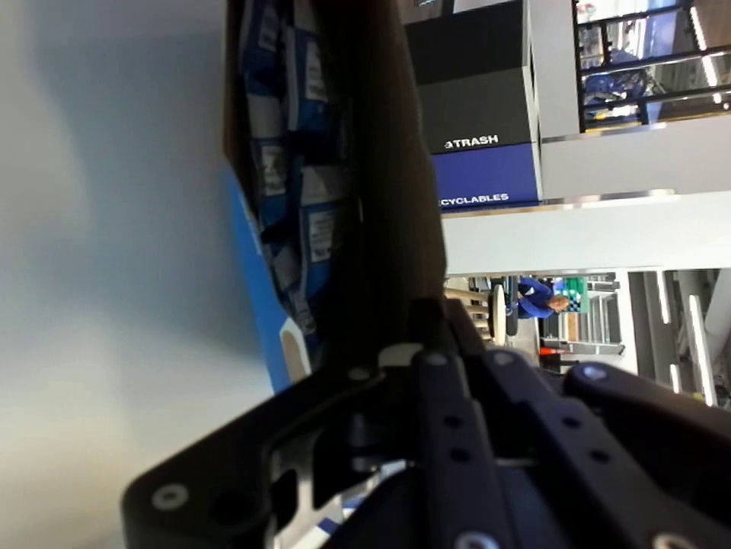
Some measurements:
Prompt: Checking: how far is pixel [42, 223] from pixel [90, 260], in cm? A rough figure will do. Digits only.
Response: 2

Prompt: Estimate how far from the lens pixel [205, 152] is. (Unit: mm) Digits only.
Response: 242

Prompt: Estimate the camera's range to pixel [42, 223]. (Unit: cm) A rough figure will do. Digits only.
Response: 16

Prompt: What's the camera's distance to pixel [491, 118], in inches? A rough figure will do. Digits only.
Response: 75

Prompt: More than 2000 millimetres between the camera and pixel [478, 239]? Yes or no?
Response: Yes.

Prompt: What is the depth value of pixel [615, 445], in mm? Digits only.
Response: 93

